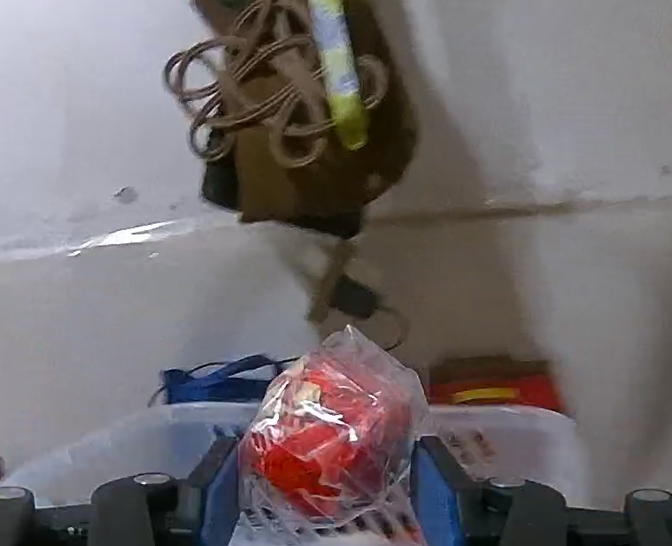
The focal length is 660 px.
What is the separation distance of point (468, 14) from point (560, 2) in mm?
172

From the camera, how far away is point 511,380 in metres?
1.061

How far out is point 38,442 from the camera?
1.055m

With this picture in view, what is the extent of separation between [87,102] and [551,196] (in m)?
0.791

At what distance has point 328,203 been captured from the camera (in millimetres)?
840

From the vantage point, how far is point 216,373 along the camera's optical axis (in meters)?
1.019

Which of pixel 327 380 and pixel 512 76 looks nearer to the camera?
pixel 327 380

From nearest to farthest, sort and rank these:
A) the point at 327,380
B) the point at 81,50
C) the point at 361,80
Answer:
the point at 327,380, the point at 361,80, the point at 81,50

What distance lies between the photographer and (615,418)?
42.43 inches

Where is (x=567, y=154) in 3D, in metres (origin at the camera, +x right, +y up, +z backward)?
(0.388, 0.201, -1.049)

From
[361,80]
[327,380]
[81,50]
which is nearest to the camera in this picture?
[327,380]

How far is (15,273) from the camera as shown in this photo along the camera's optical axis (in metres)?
1.036

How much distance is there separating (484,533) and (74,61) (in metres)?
1.113

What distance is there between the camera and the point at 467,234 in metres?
1.053

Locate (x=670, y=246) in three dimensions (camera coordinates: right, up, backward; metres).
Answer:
(0.590, 0.051, -1.056)

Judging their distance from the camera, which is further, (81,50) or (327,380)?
(81,50)

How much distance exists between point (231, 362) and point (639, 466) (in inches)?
29.95

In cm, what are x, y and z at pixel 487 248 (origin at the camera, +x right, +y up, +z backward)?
(24.6, 4.1, -105.5)

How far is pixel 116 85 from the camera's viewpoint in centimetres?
102.6

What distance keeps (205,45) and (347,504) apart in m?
0.806

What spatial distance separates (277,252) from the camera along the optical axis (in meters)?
1.048

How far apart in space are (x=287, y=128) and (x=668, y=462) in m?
0.911

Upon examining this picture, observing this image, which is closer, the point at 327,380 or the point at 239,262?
the point at 327,380
